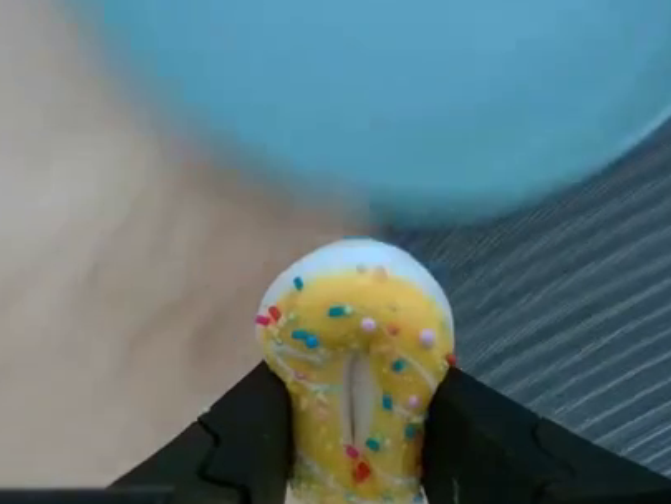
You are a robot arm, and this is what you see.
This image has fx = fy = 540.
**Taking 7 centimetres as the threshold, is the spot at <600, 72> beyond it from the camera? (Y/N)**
Y

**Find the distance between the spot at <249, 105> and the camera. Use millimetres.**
145 millimetres

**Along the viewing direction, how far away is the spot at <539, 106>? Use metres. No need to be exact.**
0.17 metres

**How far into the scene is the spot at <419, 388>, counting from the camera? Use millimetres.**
86 millimetres

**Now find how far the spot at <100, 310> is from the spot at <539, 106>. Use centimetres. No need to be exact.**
14 centimetres

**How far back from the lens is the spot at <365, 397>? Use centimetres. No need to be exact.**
9 centimetres

